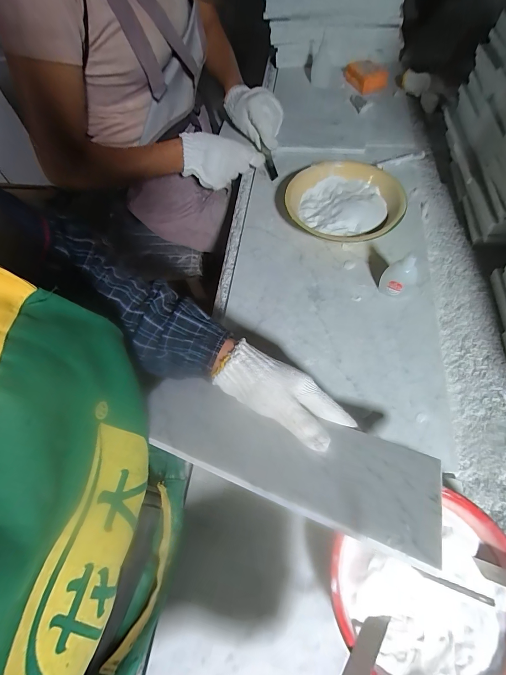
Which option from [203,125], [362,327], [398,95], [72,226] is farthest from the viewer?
[398,95]

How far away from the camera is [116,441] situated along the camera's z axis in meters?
0.25

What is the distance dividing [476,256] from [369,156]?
0.28m

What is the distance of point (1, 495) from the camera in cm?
16.2

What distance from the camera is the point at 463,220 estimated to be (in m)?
0.56

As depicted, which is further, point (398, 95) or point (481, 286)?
point (398, 95)

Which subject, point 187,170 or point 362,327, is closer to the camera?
point 362,327

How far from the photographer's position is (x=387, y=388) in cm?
41.5

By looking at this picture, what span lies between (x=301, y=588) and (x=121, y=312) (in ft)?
1.08

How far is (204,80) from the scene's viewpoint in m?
0.77

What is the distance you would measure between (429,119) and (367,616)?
0.85 metres

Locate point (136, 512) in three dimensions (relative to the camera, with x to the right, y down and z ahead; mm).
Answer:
(-91, 136, 252)

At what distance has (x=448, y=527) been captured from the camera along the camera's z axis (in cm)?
31.0

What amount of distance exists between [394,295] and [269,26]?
78.8cm

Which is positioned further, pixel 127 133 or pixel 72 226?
pixel 127 133

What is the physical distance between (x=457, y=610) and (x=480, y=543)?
62mm

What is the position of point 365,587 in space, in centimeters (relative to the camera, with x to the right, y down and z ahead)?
(10.2, 22.6, 29.3)

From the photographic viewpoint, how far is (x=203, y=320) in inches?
13.07

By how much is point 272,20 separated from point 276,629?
3.755 feet

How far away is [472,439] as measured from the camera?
1.284ft

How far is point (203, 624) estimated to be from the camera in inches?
12.86

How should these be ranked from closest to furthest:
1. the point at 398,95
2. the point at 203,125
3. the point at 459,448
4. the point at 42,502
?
the point at 42,502 < the point at 459,448 < the point at 203,125 < the point at 398,95

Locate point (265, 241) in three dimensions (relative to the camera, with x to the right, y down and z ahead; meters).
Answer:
(0.021, -0.162, 0.547)
